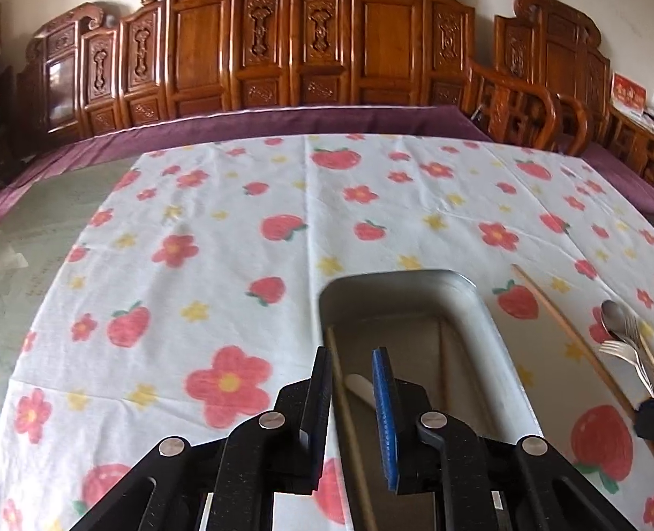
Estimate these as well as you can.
The point at [132, 146] is how far from the camera?
[a] 498 mm [b] 897 mm

[b]

The point at [419, 259] is how far from the camera?
[a] 538 mm [b] 861 mm [c] 210 mm [d] 336 mm

[d]

The point at [302, 104] is how far from the camera?
[a] 1119 mm [b] 1787 mm [c] 701 mm

[a]

The point at [456, 119] is how far from the camera?
[a] 1901 mm [b] 1010 mm [c] 6742 mm [d] 3580 mm

[b]

The point at [386, 522] is how far from the camera?
[a] 158 mm [b] 39 mm [c] 78 mm [d] 318 mm

[a]

